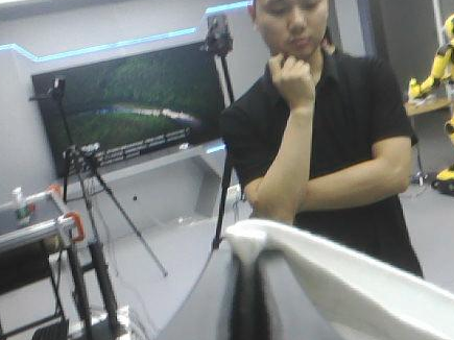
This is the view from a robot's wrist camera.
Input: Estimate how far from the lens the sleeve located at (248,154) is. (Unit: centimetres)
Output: Approx. 116.2 cm.
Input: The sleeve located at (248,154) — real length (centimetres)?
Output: Approx. 17.2 cm.
